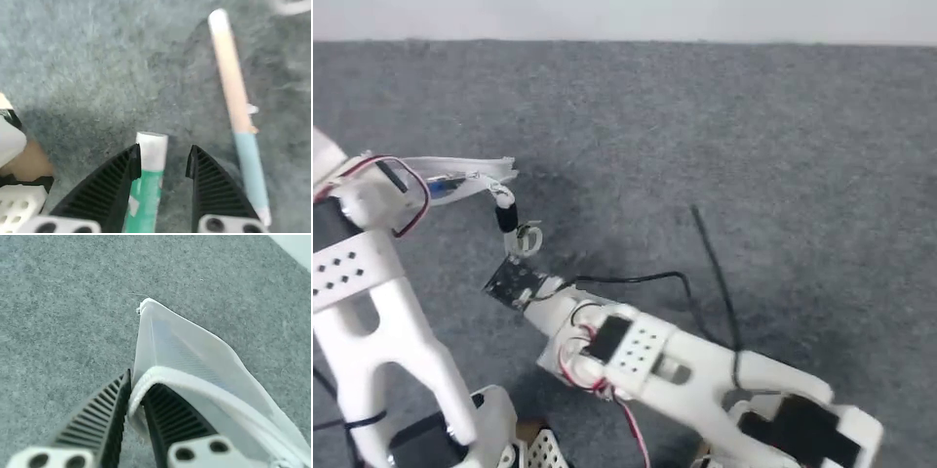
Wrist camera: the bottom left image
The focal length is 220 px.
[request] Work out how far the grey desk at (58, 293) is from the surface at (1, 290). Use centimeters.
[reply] Around 6.4 centimeters.
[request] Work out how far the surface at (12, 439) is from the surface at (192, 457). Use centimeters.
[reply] Around 24.1 centimeters.
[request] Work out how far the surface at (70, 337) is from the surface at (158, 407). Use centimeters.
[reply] Around 19.5 centimeters.
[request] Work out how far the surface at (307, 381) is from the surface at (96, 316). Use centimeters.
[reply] Around 31.2 centimeters.
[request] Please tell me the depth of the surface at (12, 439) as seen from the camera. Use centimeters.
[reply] Around 23.6 centimeters.
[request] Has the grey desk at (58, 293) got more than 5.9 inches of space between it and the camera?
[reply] yep
